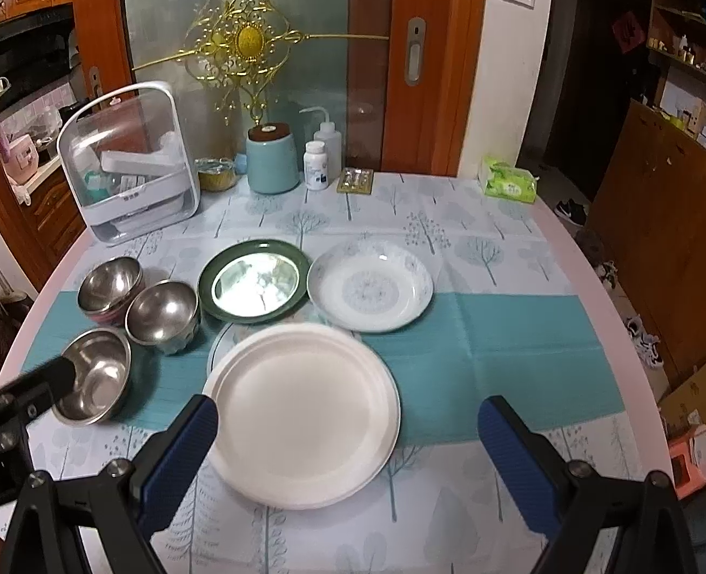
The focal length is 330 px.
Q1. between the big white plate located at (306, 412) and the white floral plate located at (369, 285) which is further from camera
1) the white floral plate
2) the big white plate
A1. 1

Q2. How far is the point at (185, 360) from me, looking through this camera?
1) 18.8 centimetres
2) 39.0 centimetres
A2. 2

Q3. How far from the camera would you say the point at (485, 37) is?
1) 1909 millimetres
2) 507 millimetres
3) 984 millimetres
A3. 2

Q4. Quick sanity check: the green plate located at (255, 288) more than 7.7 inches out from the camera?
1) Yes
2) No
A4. 1

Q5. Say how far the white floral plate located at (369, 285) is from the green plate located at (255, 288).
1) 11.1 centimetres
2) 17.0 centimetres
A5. 2

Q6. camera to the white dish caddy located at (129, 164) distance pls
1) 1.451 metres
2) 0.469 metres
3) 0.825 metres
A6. 2

